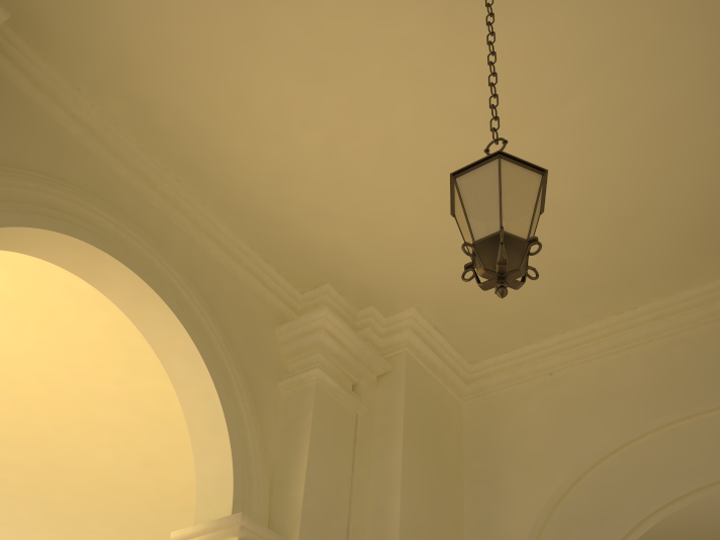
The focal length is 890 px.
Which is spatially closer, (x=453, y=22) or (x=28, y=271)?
(x=453, y=22)

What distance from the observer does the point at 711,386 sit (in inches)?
277

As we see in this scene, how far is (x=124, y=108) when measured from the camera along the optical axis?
6.42 m

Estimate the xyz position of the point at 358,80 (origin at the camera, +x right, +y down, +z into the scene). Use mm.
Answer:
(-15, -1265, 6137)

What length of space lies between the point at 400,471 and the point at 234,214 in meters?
2.46

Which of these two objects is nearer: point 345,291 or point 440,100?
point 440,100

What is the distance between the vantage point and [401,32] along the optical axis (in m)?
5.86

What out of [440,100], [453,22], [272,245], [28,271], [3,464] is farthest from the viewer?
[3,464]

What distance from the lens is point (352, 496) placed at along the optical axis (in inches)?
271

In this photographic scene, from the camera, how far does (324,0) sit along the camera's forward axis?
5.72 m

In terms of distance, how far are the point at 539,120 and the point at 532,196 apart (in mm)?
2390

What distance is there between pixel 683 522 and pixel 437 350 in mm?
4512

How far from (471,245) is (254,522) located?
2999mm

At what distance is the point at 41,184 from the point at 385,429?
340 cm

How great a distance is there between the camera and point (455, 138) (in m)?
6.45

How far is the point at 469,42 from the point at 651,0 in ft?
3.61

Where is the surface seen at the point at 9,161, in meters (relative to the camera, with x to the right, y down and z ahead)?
(-2.25, -0.70, 5.71)

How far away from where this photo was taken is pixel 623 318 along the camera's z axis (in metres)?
7.70

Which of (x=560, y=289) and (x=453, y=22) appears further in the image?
(x=560, y=289)

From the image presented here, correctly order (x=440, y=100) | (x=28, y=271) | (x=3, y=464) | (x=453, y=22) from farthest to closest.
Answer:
(x=3, y=464) → (x=28, y=271) → (x=440, y=100) → (x=453, y=22)

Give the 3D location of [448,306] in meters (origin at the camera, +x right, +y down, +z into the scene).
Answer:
(0.77, 0.33, 7.80)

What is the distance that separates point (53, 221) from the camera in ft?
18.7

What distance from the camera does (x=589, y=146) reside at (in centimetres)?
644
